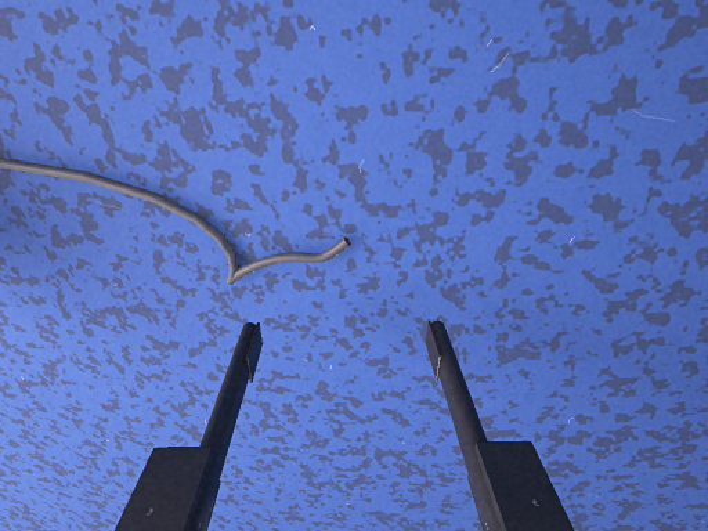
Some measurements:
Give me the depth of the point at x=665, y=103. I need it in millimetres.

136 mm.

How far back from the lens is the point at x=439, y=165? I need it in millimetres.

159 mm.

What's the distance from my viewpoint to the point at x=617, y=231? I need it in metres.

0.162 m.

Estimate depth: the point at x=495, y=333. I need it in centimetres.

19.8 cm.

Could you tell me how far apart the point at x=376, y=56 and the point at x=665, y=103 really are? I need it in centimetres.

10.4 cm.

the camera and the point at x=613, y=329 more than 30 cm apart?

No.

